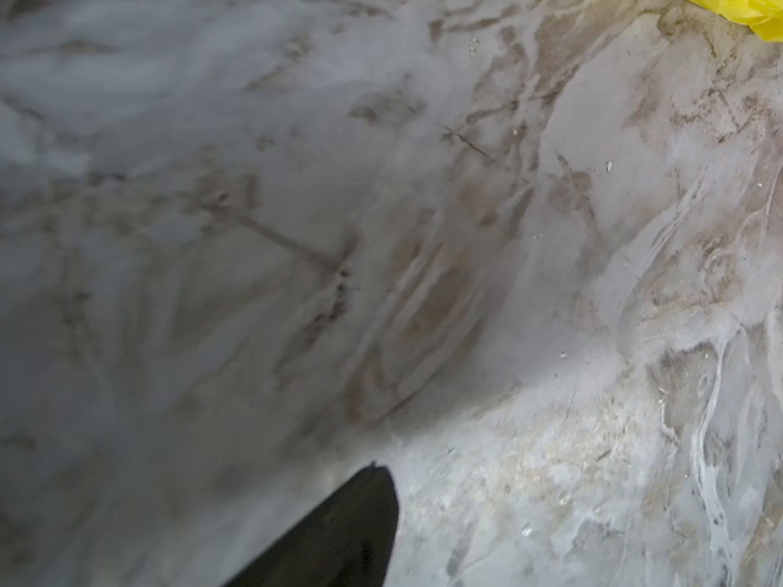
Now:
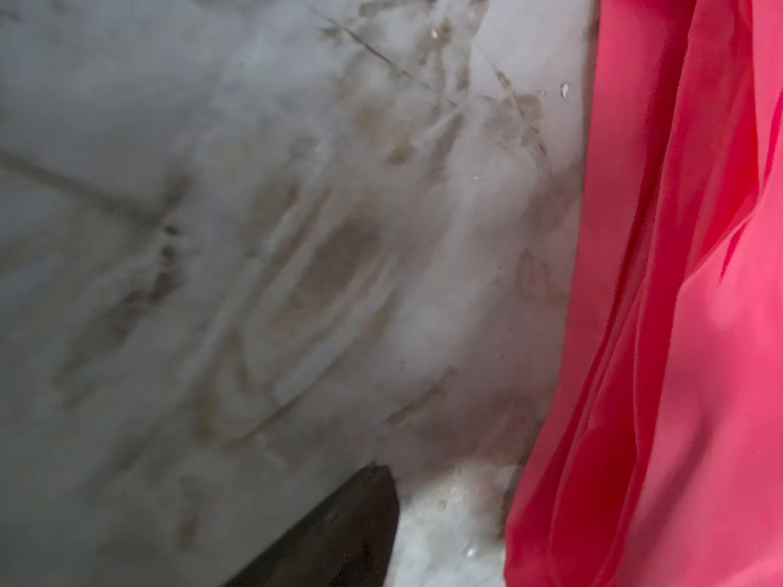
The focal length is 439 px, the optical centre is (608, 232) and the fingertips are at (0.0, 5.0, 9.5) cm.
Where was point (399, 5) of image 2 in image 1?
[492, 113]
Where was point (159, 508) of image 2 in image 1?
[323, 465]
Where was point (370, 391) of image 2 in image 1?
[461, 393]
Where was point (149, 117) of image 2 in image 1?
[336, 199]
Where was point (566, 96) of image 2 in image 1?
[610, 171]
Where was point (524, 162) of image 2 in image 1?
[577, 222]
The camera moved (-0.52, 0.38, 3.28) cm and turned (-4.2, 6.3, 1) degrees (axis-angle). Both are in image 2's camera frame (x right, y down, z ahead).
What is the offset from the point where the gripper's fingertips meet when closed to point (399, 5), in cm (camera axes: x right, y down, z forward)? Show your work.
Match in image 1: (492, 113)
Lens distortion: small
Corrected for the turn = (492, 113) rotated by (4.2, -6.3, -1) degrees = (433, 75)
Parallax in y = 75 - 5 = 70 px
Pixels from centre = 75 - 232 = -157 px
Depth = (focal length * move down - pixels from centre * move ahead) / parallax = (439 * 0.38 - (-157) * 3.28) / 70 = (166.82 - (-514.96)) / 70 = 681.78 / 70 = 9.7 cm
Right of the camera: about -4.6 cm
Down from the camera: about -4.7 cm
Offset = (right, down, depth) - fingertips = (-4.6, -4.7, 9.7) - (0.0, 5.0, 9.5) = (-4.6, -9.7, 0.2) cm
Is that point where the fingertips would close? no
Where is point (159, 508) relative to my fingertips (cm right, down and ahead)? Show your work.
Match in image 1: (323, 465)
Lens distortion: small
Corrected for the turn = (323, 465) rotated by (4.2, -6.3, -1) degrees = (266, 447)
Parallax in x = 266 - 159 = 107 px
Pixels from centre = 266 - 608 = -342 px
Depth = (focal length * move right - pixels from centre * move ahead) / parallax = (439 * (-0.52) - (-342) * 3.28) / 107 = (-228.28 - (-1121.76)) / 107 = 893.48 / 107 = 8.4 cm
Right of the camera: about -8.7 cm
Down from the camera: about 4.9 cm
Offset = (right, down, depth) - fingertips = (-8.7, 4.9, 8.4) - (0.0, 5.0, 9.5) = (-8.7, -0.1, -1.1) cm
Is that point where the fingertips would close? no
